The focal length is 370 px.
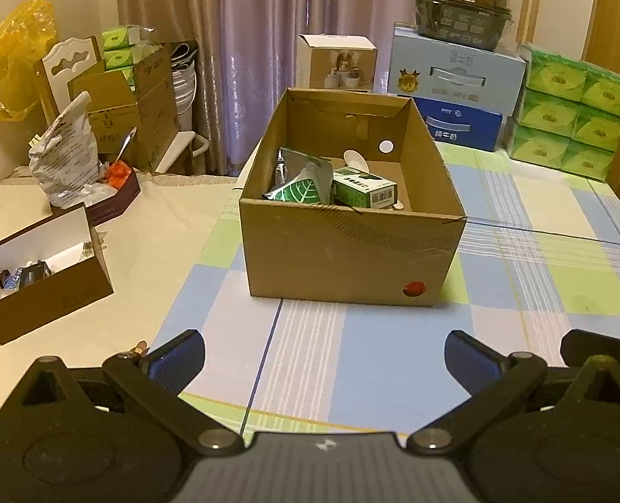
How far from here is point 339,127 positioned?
23.85 inches

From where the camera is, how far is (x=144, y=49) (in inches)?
47.70

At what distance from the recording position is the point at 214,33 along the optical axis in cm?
146.9

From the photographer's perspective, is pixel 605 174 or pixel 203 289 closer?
pixel 203 289

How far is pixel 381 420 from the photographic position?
11.85 inches

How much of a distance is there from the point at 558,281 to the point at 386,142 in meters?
0.366

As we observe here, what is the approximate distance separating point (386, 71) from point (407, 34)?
0.387ft

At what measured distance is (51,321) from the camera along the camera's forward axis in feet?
2.199

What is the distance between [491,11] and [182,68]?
1303 millimetres

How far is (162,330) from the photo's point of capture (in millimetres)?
367

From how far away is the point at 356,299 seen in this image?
39.6 centimetres

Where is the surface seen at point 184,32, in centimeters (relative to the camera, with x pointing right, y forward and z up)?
(-61.5, 147.0, 104.3)

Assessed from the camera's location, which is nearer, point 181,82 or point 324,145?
point 324,145

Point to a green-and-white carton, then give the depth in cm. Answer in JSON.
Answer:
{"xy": [364, 187], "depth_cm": 47.8}

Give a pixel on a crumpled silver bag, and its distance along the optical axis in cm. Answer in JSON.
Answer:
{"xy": [67, 154], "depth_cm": 92.3}

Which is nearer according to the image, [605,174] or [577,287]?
[577,287]

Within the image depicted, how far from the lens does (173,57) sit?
1.407 m

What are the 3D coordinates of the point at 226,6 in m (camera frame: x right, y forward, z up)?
(-0.396, 1.390, 1.118)

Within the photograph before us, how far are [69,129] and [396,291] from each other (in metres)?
1.078

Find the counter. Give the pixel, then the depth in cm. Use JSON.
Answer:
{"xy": [550, 245], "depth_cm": 49.4}
